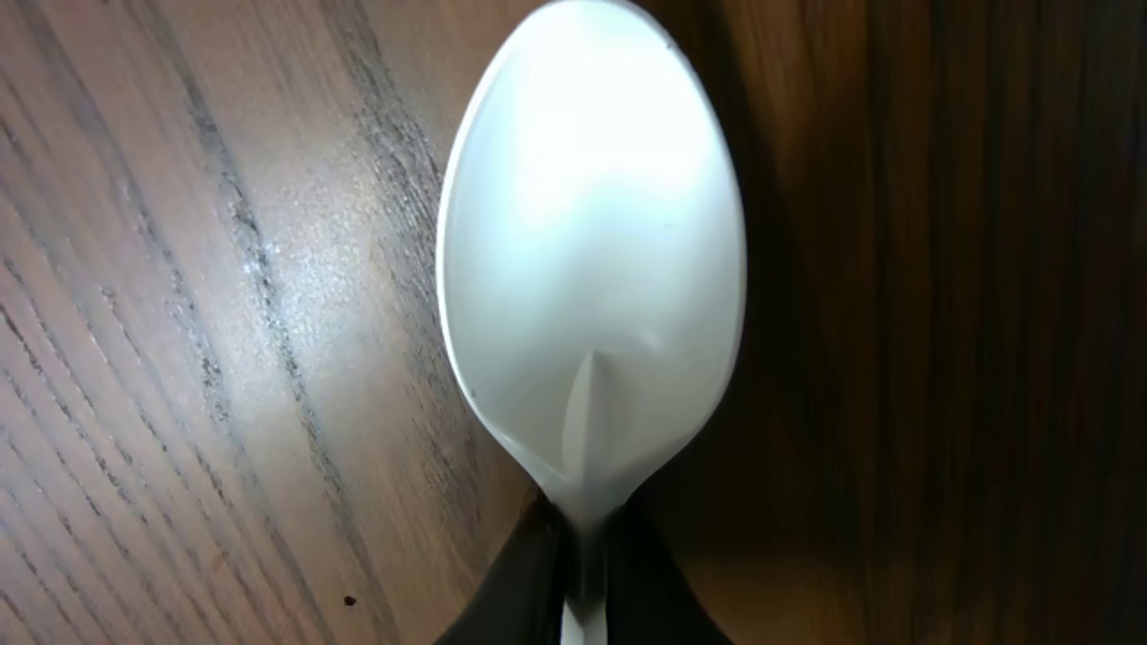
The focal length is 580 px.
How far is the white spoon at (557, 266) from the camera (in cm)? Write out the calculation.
Real size ≈ 4.0 cm
Endpoints: (438, 266), (744, 266)
Size in pixels = 744 - 438 = 306 px
Distance from the camera = focal length * real size / size in pixels = 580 * 4.0 / 306 = 7.6 cm
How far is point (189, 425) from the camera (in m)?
0.090
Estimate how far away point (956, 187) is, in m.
0.079
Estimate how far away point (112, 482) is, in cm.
9.3
